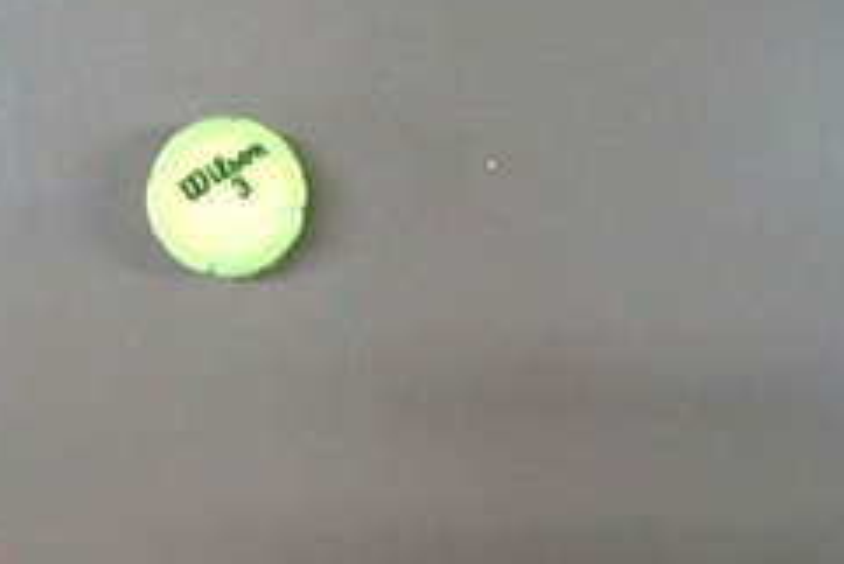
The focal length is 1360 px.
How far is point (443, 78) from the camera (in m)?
0.625
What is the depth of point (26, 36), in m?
0.620
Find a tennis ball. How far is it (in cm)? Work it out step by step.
Location: (225, 197)
Edge pixels: (141, 197), (309, 197)
Span in pixels = 309 - 141 = 168 px
Actual span ≈ 7.2 cm
Depth = focal length * actual span / span in pixels = 1360 * 7.2 / 168 = 58.3 cm
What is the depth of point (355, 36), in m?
0.622
